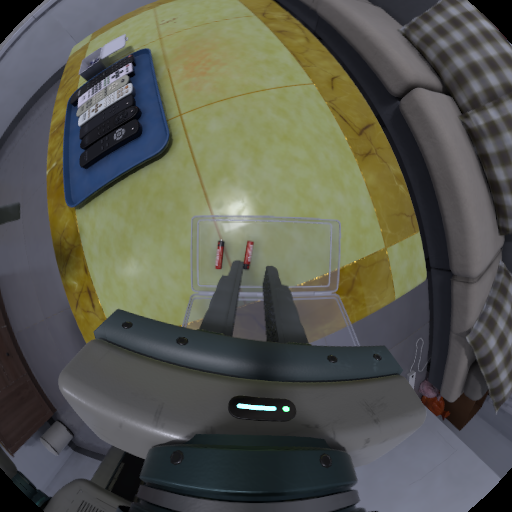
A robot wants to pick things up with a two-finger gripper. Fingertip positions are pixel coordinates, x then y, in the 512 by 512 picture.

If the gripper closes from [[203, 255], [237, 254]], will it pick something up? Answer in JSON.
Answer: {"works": true}

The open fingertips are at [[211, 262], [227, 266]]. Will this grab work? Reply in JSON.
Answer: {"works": true}

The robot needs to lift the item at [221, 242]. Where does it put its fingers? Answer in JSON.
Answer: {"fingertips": [[210, 253], [231, 254]]}

